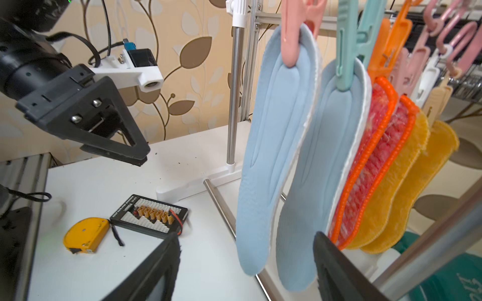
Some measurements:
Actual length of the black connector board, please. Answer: 5.9 inches
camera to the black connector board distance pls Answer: 14.4 inches
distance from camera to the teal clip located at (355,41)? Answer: 4.4 inches
